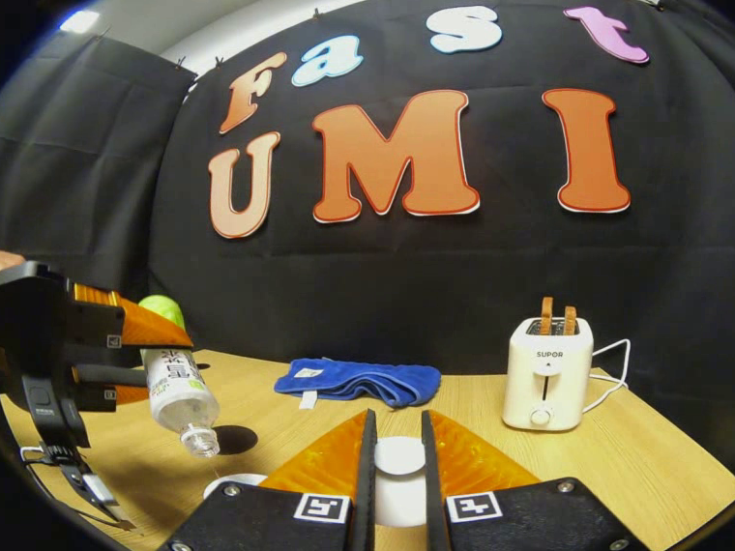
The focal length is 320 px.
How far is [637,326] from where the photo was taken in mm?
404

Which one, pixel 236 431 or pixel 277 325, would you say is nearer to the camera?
pixel 236 431

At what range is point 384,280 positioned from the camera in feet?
2.062

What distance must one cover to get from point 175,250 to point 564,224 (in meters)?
1.063

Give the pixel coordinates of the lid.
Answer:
[399, 455]

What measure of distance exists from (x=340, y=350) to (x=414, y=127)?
0.579m

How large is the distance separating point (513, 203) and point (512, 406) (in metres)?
0.384

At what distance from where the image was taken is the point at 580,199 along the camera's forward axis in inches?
16.87

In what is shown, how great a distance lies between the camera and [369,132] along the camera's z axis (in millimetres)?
616

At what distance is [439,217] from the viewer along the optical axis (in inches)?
22.13

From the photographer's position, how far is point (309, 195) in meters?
0.686

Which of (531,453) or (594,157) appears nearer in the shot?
(531,453)

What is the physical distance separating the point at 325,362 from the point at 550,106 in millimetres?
780

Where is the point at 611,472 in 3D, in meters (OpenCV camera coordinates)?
(0.265, 0.254, 0.192)

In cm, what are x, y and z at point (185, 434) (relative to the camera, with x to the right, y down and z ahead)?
(-15.4, 14.6, 19.0)

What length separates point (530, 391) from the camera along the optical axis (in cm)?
33.3

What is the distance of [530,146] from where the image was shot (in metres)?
0.463

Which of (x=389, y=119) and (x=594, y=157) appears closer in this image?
(x=594, y=157)
